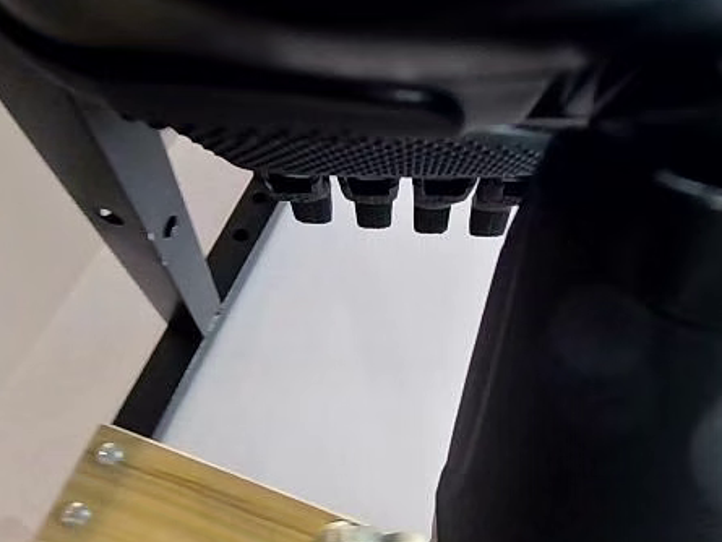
camera range to the spot at pixel [357, 114] (cm) = 6
distance from camera to the spot at pixel [578, 469] (cm) = 5
the spot at pixel [518, 369] camera distance (cm) = 6
measured distance the spot at pixel [127, 83] to the spot at pixel [544, 265] (cm) = 5
real distance the spot at pixel [518, 369] to the spot at pixel [150, 284] (cm) = 20
